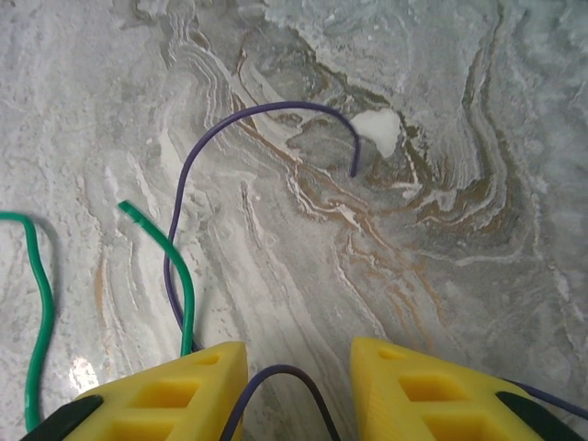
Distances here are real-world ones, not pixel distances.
Input: How long would a straight line from the spot at pixel (360,53) to the spot at pixel (474,270) be? A rough figure will do.
Output: roughly 10 cm
Input: Say whether the spot at pixel (322,254) is located less than 25 cm from the camera that shot this.
Output: Yes.
Input: For this image, determine the depth of the spot at pixel (338,363). A rough figure will do.
Output: 10 cm from the camera.
Input: Hey, which is nearer the camera, the spot at pixel (342,348) or the spot at pixel (394,105)?
Output: The spot at pixel (342,348) is closer.
Input: Judge whether the spot at pixel (494,156) lies more than 30 cm away from the camera.
Output: No.
Input: For the log: distance between the spot at pixel (394,105) and the spot at pixel (322,254)? A rough figure will do.
Output: Approximately 7 cm.
Input: Camera distance of the spot at pixel (360,53)? A rough figure will do.
Output: It's roughly 15 cm from the lens.
Input: What distance separates the spot at pixel (474,270) from the camera? A rough figure will do.
Output: Approximately 11 cm.
